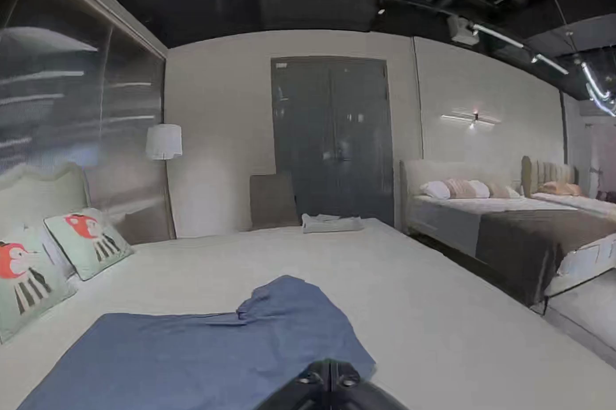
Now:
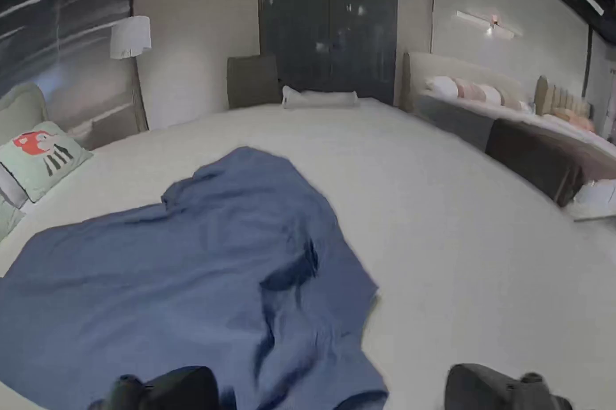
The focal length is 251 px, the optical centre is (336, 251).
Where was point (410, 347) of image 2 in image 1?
[393, 388]
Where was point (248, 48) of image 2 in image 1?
[264, 160]
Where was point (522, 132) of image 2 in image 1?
[505, 223]
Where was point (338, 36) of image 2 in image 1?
[342, 152]
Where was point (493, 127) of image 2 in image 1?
[481, 222]
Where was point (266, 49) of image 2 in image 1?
[281, 164]
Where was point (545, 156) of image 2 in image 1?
[527, 241]
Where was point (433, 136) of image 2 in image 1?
[420, 254]
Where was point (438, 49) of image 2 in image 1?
[428, 152]
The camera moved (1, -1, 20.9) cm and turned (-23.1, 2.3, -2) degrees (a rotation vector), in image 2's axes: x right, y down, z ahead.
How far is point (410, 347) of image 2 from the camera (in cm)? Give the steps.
Match in image 1: (393, 388)
Lens distortion: too large to triangulate
Depth by eye: about 16.1 cm
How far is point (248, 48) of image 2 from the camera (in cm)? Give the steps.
Match in image 1: (264, 160)
Lens distortion: too large to triangulate
Depth by eye: about 187.5 cm
